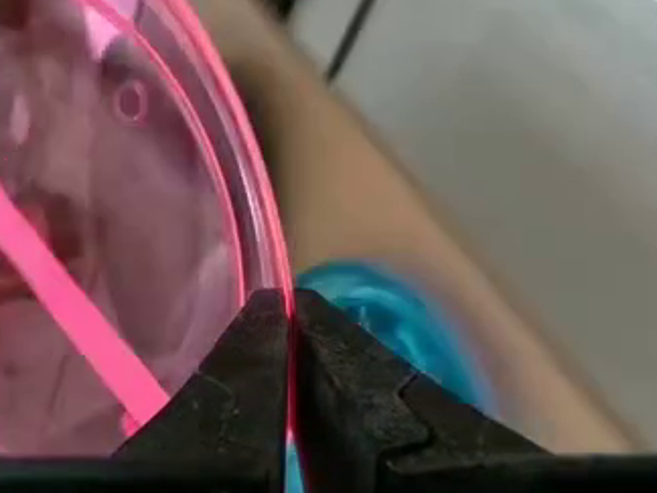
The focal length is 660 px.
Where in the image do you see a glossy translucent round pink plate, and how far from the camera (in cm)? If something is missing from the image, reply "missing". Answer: <19, 171>, 15 cm
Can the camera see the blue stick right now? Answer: No.
